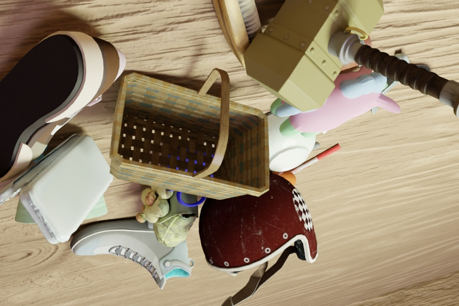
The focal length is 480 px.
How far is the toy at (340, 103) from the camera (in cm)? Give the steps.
Edge pixels: (272, 116), (387, 85)
Actual size across the line of sight ≈ 20.0 cm
Size in the image = √((387 - 272)² + (116 - 85)²) = 119 px
Depth = focal length · actual size / size in the image = 480 · 20.0 / 119 = 80.7 cm
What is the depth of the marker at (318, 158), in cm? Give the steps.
Edge pixels: (291, 173), (340, 145)
Actual size across the line of sight ≈ 12.8 cm
Size in the image = √((340 - 291)² + (173 - 145)²) = 56 px
Depth = focal length · actual size / size in the image = 480 · 12.8 / 56 = 109.7 cm
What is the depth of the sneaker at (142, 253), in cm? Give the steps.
Edge pixels: (80, 228), (191, 273)
Actual size across the line of sight ≈ 26.2 cm
Size in the image = √((191 - 80)² + (273 - 228)²) = 120 px
Depth = focal length · actual size / size in the image = 480 · 26.2 / 120 = 104.8 cm
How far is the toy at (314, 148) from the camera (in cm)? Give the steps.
Edge pixels: (282, 172), (319, 142)
Actual size across the line of sight ≈ 10.3 cm
Size in the image = √((319 - 282)² + (172 - 142)²) = 48 px
Depth = focal length · actual size / size in the image = 480 · 10.3 / 48 = 103.0 cm
